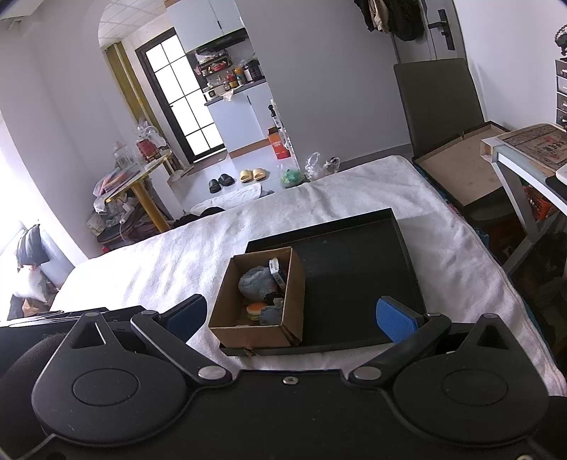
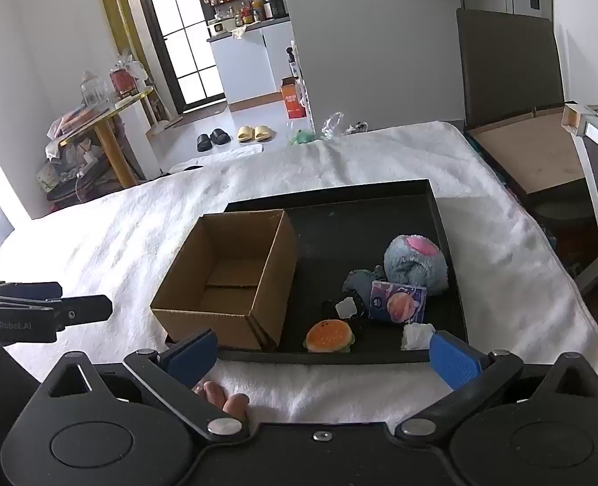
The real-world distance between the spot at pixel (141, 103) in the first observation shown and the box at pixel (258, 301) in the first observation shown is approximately 3396 mm.
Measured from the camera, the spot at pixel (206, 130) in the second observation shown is 2603 mm away.
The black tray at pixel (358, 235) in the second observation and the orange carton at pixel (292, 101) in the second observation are 1932 mm apart.
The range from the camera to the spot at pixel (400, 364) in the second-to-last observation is 58 mm.
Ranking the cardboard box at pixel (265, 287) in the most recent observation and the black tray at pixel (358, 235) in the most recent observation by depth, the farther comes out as the black tray.
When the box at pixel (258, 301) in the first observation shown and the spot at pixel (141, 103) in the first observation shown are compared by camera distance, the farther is the spot at pixel (141, 103) in the first observation shown.
